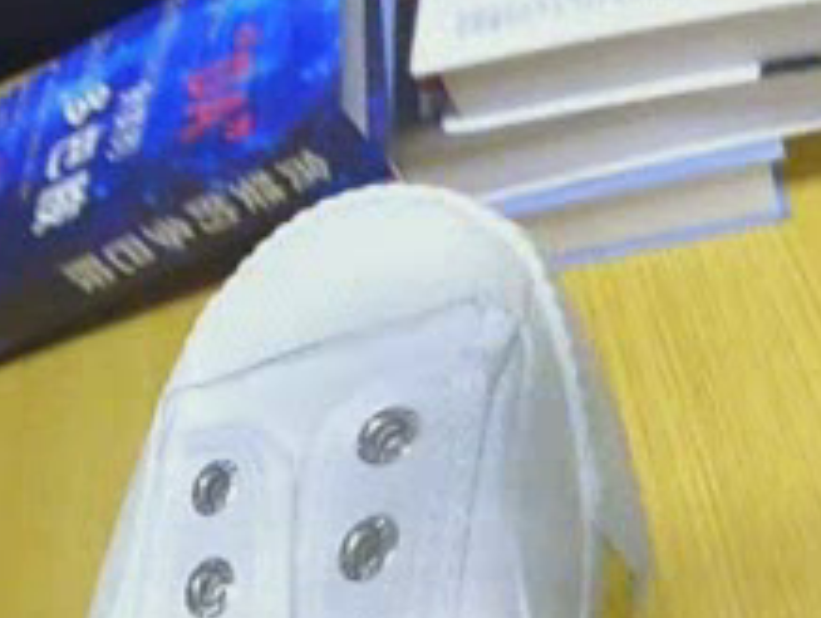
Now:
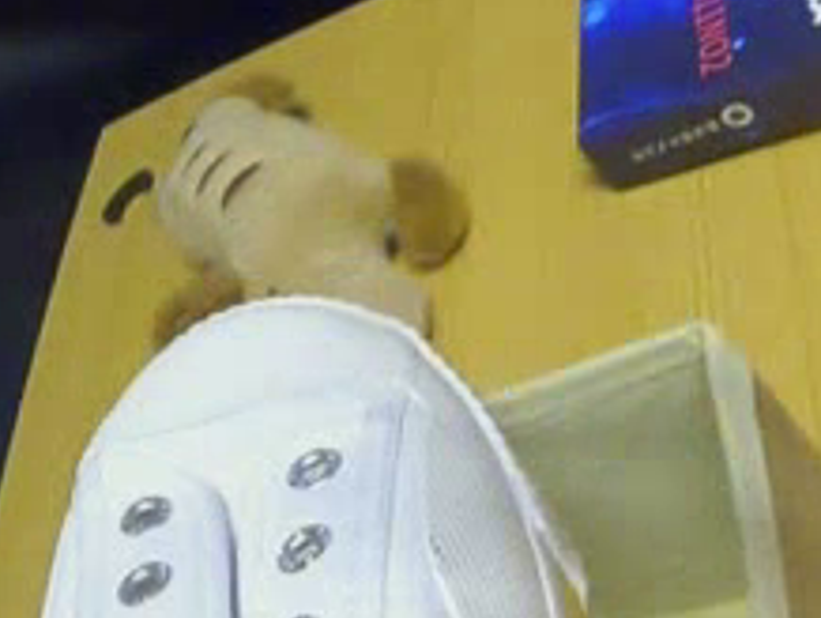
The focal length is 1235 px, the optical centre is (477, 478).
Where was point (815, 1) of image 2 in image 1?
[42, 209]
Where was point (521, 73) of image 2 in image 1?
out of view
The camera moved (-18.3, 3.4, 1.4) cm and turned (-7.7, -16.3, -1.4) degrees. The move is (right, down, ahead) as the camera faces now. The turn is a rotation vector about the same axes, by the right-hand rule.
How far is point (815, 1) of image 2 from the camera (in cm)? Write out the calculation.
In image 1: (42, 209)
Lens distortion: too large to triangulate
Estimated depth ≈ 48.0 cm
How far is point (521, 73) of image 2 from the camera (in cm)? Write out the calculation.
In image 1: out of view, so can't triangulate
Estimated depth ≈ 66.6 cm
